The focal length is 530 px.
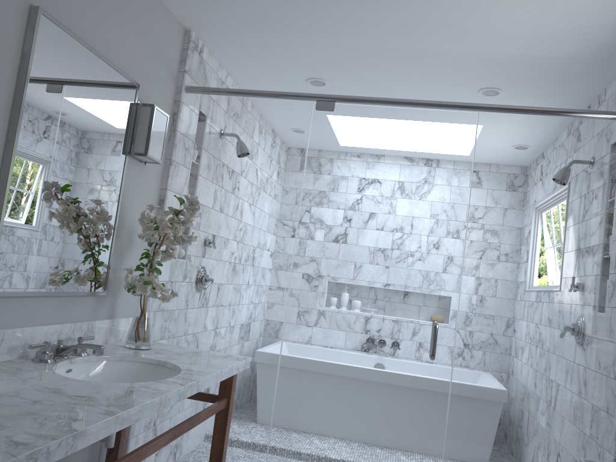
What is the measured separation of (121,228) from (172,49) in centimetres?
100

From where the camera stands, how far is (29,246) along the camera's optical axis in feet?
6.14

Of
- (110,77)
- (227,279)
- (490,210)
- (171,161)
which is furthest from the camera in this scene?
(490,210)

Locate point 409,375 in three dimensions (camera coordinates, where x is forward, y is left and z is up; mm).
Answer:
(5492, -1050, -1483)

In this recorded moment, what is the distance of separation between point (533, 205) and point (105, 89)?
614cm

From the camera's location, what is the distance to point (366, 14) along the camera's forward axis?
8.21 ft

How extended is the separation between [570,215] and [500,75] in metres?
3.69

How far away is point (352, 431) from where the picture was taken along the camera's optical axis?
5373mm

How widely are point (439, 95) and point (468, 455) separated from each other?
371 centimetres

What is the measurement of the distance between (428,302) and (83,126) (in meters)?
5.36

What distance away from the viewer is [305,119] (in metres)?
7.46

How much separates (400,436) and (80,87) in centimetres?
454

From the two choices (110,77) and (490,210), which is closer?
(110,77)

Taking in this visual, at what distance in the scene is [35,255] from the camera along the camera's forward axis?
6.25ft

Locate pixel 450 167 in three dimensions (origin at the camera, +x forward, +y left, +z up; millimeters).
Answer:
(7597, -2026, 904)

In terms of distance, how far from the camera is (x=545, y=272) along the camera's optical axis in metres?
13.8

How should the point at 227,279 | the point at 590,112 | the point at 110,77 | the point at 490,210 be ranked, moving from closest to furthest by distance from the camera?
the point at 110,77, the point at 590,112, the point at 227,279, the point at 490,210

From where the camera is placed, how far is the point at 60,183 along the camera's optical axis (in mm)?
1996

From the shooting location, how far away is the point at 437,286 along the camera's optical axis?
6708mm

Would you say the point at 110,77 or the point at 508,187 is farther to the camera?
the point at 508,187

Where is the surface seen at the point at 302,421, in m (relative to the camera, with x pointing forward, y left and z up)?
(5.52, 0.05, -1.97)

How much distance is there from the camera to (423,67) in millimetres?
3003

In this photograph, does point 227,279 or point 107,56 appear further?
point 227,279
